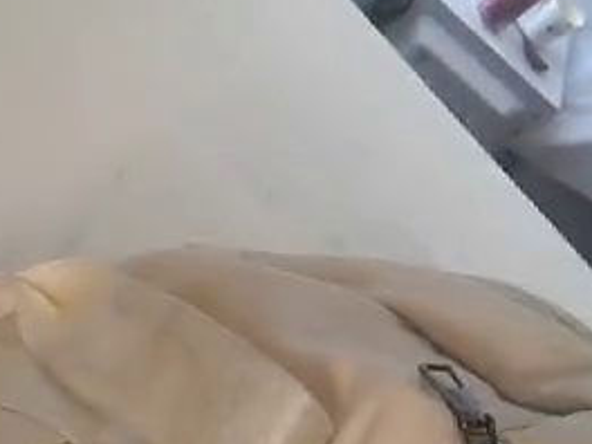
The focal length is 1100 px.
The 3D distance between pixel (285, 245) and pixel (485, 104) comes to 152.7 cm.
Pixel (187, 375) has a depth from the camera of 33.8 cm.
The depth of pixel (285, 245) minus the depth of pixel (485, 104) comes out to -147.2 cm.
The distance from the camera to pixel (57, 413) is 33.2 cm.
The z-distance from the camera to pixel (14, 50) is 48.3 cm.
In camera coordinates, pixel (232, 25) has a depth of 59.3 cm.
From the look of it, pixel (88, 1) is 52.9 cm from the camera.
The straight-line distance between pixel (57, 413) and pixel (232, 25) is 31.1 cm.
